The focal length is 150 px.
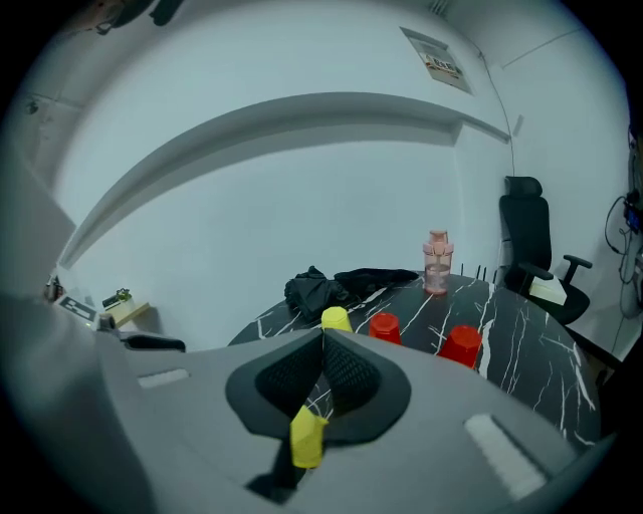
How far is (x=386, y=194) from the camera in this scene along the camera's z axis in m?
0.674

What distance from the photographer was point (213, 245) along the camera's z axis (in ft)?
2.153

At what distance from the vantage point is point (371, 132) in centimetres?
60.2

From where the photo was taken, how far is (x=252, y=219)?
64.9 cm

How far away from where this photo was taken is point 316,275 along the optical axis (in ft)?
1.550

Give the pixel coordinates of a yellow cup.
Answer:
[307,440]

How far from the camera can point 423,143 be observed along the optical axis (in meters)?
0.626

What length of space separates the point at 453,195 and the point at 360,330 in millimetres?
950

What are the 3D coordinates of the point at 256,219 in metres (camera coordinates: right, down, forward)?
(-0.304, -0.158, 0.650)

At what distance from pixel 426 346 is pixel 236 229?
0.792m

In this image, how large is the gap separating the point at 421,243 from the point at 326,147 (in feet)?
2.278

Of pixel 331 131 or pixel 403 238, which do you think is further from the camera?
pixel 403 238

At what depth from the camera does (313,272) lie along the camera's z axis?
1.564 feet

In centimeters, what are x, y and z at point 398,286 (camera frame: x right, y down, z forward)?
(24.7, 10.8, 46.1)

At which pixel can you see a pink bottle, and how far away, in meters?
(436,264), 0.351 meters

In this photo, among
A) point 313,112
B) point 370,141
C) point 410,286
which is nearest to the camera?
point 410,286

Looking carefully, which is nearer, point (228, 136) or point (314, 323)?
point (314, 323)

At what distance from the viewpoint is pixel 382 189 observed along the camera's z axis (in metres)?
0.667

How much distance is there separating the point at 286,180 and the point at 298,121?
0.972ft
